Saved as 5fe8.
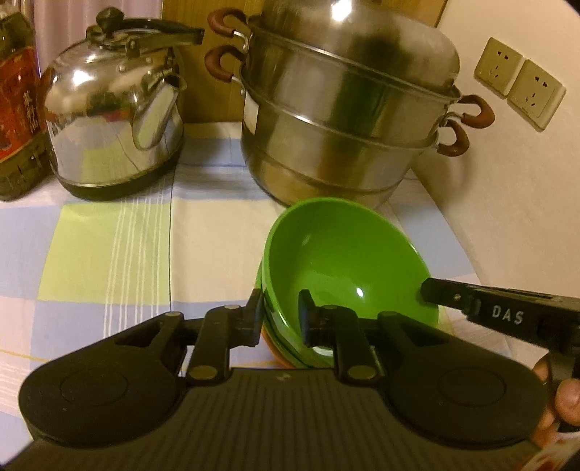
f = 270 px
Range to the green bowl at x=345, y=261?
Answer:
Estimated at 237 mm.
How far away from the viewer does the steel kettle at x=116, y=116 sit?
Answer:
251 mm from the camera.
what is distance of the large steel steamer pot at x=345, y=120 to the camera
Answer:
The large steel steamer pot at x=345, y=120 sits about 249 mm away.
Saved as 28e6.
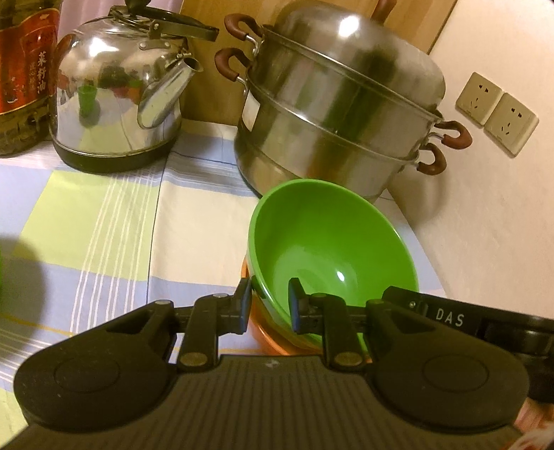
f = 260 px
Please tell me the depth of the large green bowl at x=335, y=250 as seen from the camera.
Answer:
Approximately 248 mm.
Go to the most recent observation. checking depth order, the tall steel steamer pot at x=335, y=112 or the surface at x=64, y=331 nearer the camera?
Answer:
The surface at x=64, y=331 is closer.
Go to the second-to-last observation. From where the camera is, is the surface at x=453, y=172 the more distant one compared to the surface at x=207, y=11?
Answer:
Yes.
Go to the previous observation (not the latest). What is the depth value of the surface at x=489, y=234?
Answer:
Around 363 mm.
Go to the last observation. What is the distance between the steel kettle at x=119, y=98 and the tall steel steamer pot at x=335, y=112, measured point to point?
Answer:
It comes to 258 mm.
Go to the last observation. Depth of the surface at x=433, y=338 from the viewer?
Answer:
Its depth is about 62 mm.
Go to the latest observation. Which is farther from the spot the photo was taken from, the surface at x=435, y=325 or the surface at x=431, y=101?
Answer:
It would be the surface at x=431, y=101.
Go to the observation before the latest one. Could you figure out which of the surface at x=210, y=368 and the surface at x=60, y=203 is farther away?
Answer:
That would be the surface at x=60, y=203.
